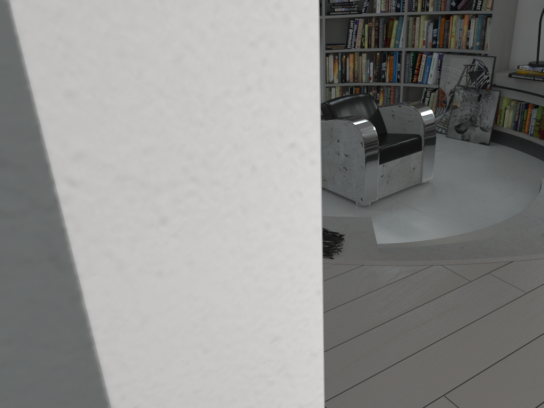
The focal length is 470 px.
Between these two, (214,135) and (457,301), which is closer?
(214,135)

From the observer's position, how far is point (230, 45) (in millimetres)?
253

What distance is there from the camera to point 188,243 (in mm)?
279

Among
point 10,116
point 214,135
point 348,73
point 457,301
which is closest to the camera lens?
point 10,116

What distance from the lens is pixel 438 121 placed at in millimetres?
5267

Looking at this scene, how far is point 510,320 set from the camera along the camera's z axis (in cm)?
129

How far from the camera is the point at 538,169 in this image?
163 inches

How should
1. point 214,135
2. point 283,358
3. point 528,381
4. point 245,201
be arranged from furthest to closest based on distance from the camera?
point 528,381
point 283,358
point 245,201
point 214,135

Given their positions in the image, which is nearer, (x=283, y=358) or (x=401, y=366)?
(x=283, y=358)

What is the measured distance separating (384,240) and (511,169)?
1.80 meters

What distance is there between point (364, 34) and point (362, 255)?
408 cm

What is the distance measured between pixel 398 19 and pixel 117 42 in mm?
5726

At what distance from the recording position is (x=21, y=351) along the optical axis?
248 mm

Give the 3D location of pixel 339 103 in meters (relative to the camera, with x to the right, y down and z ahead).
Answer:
(0.56, -0.72, 3.91)

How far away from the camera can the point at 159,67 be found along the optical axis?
0.24 metres

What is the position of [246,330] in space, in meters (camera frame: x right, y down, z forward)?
(-0.02, 0.10, 0.32)

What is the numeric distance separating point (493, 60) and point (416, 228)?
7.91 feet

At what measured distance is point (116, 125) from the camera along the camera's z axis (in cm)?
24

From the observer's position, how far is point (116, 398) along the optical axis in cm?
29

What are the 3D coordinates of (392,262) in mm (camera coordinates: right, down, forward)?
(407, 245, 1593)

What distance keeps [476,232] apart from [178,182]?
285cm

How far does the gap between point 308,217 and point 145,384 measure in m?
0.15

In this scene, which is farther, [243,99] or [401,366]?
[401,366]
